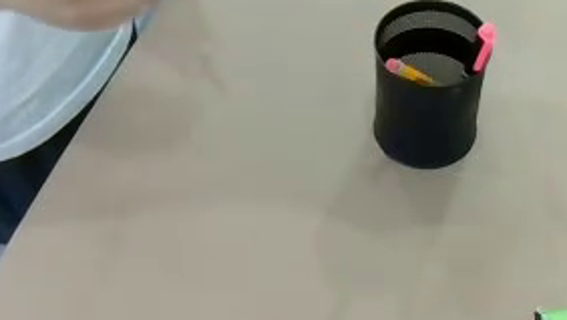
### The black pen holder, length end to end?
12 cm.

